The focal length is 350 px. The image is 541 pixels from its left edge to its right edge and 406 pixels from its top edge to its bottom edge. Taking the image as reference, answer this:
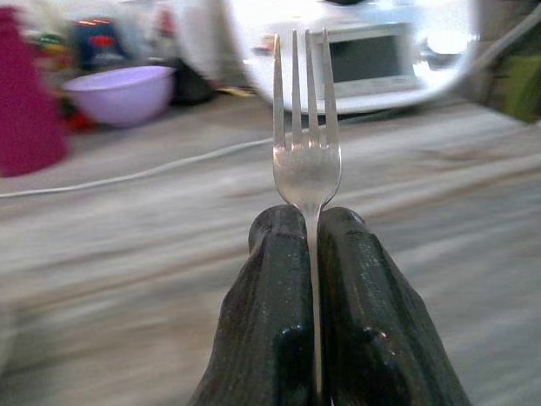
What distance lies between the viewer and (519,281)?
6.99 inches

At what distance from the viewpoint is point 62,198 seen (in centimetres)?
31.6

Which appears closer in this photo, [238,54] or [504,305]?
[504,305]

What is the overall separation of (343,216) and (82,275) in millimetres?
194

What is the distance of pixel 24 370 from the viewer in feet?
0.544

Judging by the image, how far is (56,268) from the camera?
0.229 meters

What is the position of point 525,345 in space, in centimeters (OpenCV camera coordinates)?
(10.7, 6.0, 14.8)

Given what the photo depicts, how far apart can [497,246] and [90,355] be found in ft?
0.731

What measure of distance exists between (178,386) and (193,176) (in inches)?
7.93

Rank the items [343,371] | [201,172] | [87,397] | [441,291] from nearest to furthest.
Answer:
[343,371] → [87,397] → [441,291] → [201,172]

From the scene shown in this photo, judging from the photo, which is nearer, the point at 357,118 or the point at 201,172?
the point at 201,172

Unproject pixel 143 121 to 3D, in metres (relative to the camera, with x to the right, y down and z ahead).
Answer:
(-0.173, -0.112, 0.484)

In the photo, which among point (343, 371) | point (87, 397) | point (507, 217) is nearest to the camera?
point (343, 371)

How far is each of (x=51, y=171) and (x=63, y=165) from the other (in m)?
0.014

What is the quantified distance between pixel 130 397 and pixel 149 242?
11.2cm

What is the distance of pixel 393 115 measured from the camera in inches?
15.56

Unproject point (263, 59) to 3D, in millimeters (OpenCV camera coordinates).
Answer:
(-8, -162, 396)

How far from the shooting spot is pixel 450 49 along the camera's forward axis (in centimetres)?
38.2

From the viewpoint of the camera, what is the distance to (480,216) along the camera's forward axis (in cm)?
22.6

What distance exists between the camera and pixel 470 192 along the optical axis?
250mm

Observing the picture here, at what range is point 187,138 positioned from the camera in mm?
408

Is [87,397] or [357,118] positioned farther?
[357,118]

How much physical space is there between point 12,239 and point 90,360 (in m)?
0.154
